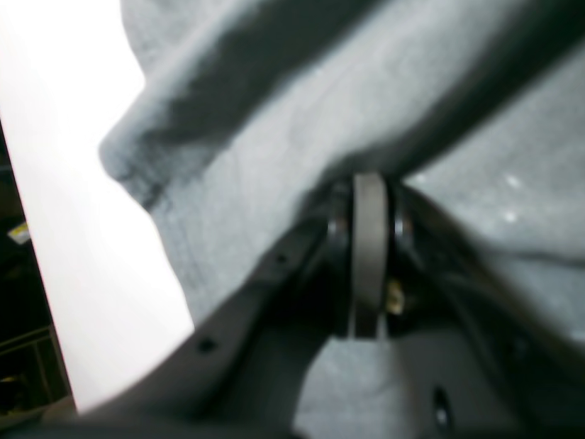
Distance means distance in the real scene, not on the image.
Distance of the spot at (562, 191) relative to the spot at (279, 84)? No need to be exact. Write numbers in words.
Four inches.
Depth check: is the spot at (269, 337) in front of the spot at (464, 437) from the camera's point of view? Yes or no?
No.
How far is the spot at (451, 305) from where the picture was taken? No need to be exact. Write numbers in words.
Three inches.
How do the spot at (279, 84) and the spot at (567, 260) compare, which is closer to the camera?
The spot at (567, 260).
which one is more distant the spot at (313, 54) or the spot at (562, 191)
The spot at (313, 54).
